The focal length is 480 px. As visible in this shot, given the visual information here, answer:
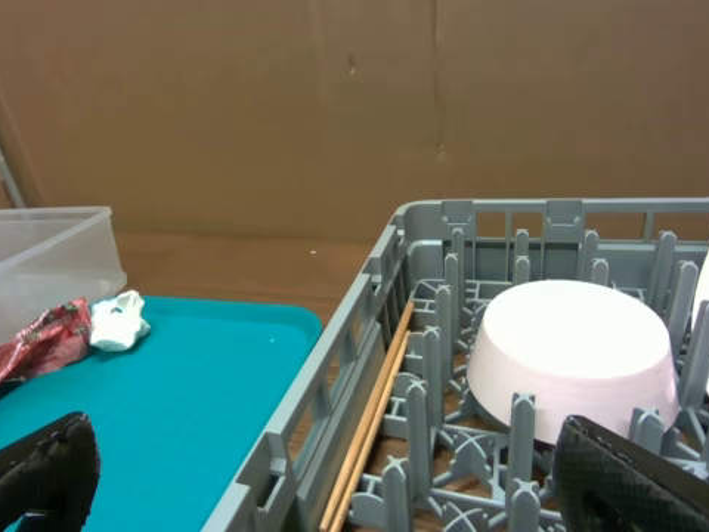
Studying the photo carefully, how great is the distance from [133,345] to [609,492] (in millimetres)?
481

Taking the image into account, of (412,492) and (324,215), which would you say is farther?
(324,215)

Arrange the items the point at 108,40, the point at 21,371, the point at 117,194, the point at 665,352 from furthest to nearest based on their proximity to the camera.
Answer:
the point at 117,194, the point at 108,40, the point at 21,371, the point at 665,352

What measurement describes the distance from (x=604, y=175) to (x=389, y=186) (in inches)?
9.59

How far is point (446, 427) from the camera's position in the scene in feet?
1.033

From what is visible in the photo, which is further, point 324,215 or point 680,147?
point 324,215

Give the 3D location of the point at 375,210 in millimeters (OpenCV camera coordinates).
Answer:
(28, -74, 645)

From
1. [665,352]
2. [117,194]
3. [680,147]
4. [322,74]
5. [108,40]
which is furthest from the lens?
[117,194]

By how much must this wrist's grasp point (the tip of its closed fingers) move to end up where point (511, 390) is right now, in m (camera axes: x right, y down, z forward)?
(0.092, 0.034, 0.174)

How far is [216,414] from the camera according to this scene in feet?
1.235

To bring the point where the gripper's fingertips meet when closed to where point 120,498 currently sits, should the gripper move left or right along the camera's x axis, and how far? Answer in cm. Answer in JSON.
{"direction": "left", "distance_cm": 15.0}

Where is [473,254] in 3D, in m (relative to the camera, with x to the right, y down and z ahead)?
(0.116, -0.011, 0.482)

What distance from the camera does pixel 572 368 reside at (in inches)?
9.89

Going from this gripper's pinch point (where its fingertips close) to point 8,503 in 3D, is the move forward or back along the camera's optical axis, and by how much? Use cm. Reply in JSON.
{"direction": "back", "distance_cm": 2.8}

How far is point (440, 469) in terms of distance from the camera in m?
0.301

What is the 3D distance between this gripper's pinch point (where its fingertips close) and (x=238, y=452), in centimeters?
27.3

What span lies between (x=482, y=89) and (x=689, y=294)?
12.00 inches

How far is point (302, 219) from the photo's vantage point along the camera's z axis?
693 millimetres

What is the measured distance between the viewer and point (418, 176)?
0.605 meters

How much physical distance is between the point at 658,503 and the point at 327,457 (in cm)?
21.3

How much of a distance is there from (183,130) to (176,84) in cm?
6.5

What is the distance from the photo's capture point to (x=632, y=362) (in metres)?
0.250

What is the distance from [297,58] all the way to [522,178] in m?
0.307

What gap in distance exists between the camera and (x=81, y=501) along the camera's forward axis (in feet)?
0.284

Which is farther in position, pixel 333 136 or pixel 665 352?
pixel 333 136

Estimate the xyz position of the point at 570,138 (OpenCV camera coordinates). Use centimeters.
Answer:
(23.2, -13.8, 53.0)

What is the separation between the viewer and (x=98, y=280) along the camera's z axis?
56.7 centimetres
